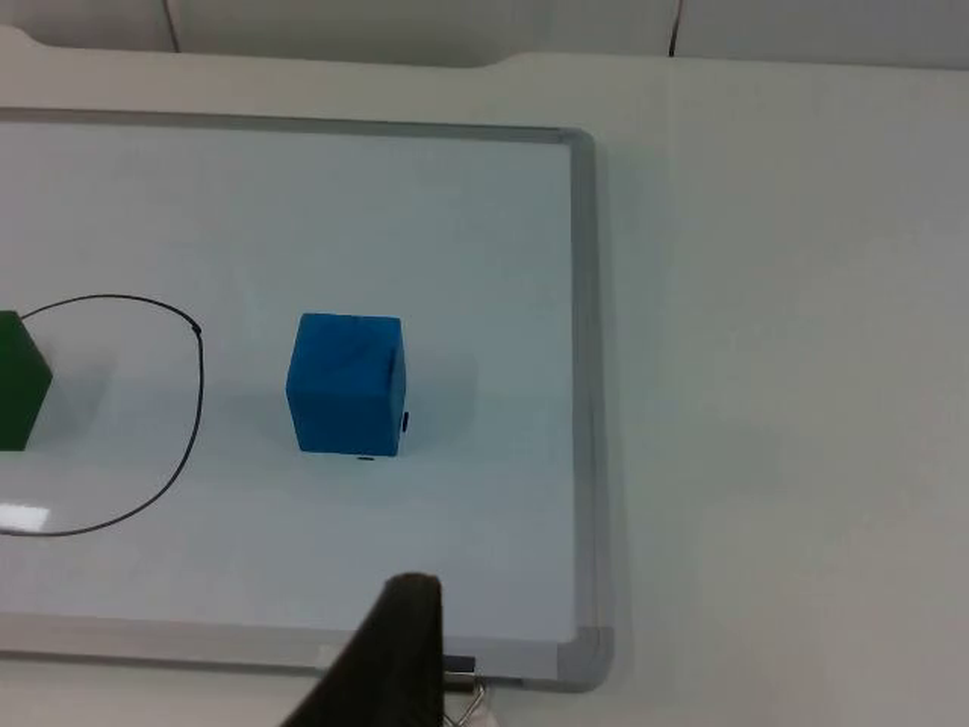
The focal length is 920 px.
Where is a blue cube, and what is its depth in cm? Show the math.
Position in the image: (345, 383)
Endpoints: (346, 315), (346, 455)
Span in pixels = 455 - 315 = 140 px
True span ~ 6.9 cm
Depth = focal length * true span / span in pixels = 920 * 6.9 / 140 = 45.3 cm
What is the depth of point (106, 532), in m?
0.43
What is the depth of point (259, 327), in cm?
52.0
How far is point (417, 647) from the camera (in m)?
0.09
